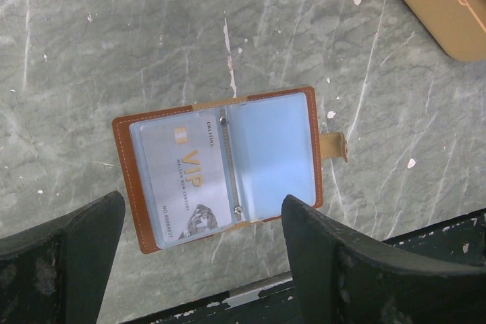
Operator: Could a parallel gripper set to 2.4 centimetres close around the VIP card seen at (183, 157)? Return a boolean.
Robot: false
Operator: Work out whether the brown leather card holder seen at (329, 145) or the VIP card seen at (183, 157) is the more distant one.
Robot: the brown leather card holder
